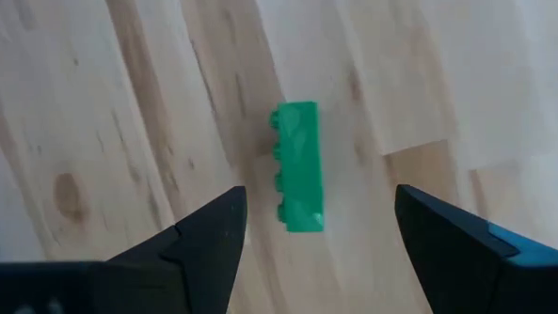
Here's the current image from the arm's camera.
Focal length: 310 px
How far is the green block at (294, 117) beyond where the jaws currently end, along the gripper axis?
Approx. 46 mm
Which way is the green block at (294, 117) from the fingertips, left or right, and how far?
11 mm left
